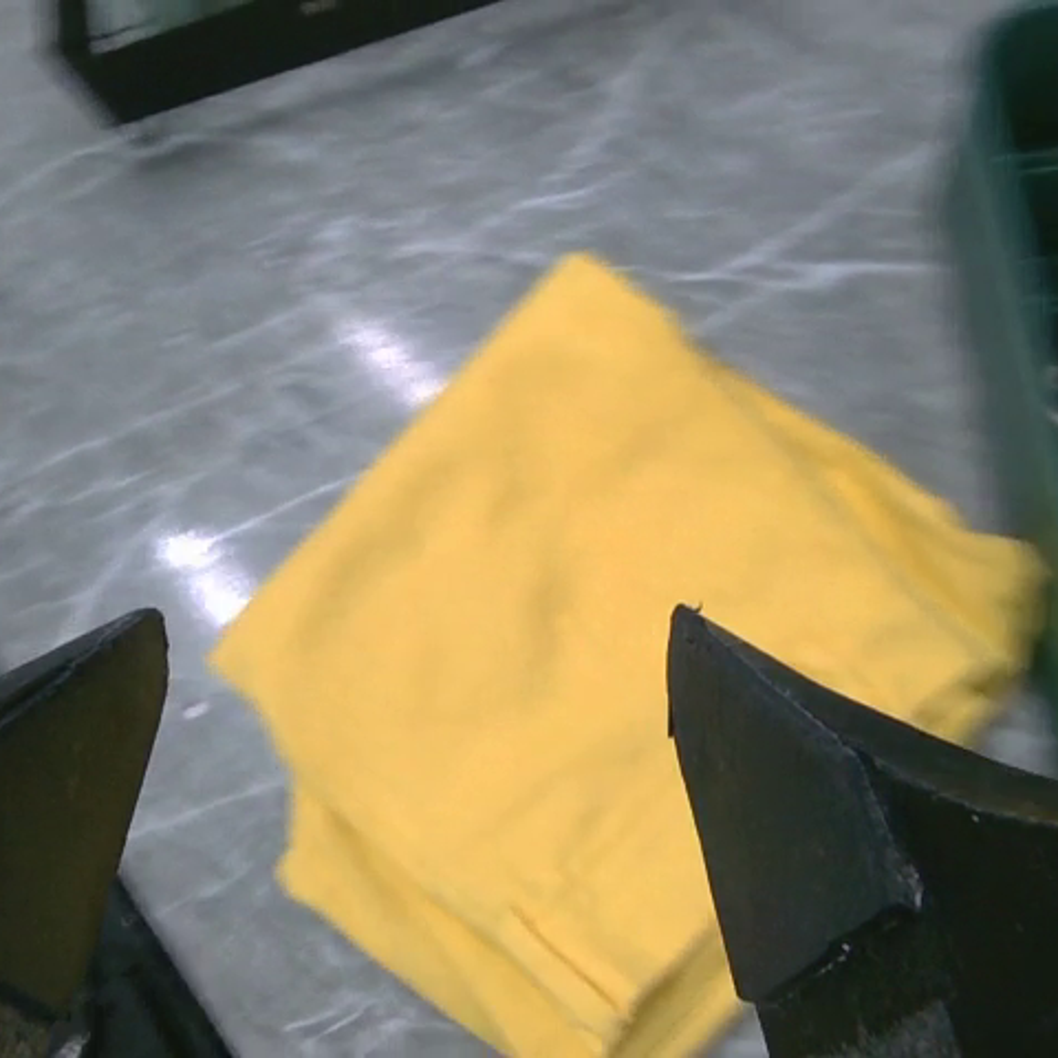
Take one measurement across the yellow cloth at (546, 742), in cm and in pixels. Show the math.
Real size ≈ 28.3 cm
Edge pixels: (368, 951), (819, 426)
Apparent size = √((819 - 368)² + (951 - 426)²) = 692 px
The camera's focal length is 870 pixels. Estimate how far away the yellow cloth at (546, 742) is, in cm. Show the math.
Depth = focal length · real size / apparent size = 870 · 28.3 / 692 = 35.6 cm
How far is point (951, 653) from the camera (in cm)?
30.9
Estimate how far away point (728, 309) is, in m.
0.41
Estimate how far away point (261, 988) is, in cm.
37.4
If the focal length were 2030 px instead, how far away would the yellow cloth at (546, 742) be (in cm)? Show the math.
Depth = focal length · real size / apparent size = 2030 · 28.3 / 692 = 83.0 cm
